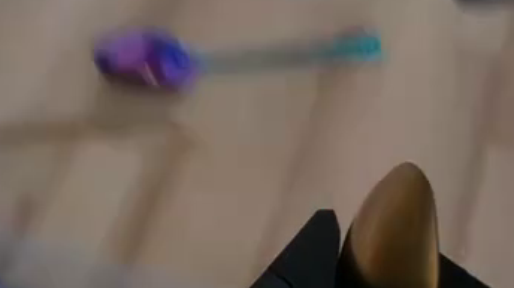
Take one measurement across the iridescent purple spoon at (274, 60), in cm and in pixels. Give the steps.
Physical span ≈ 20.1 cm
Edge pixels: (94, 60), (378, 60)
Span in the image = 378 − 94 = 284 px
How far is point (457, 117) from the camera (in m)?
0.38
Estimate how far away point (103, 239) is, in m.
0.30
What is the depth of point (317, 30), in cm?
36.9
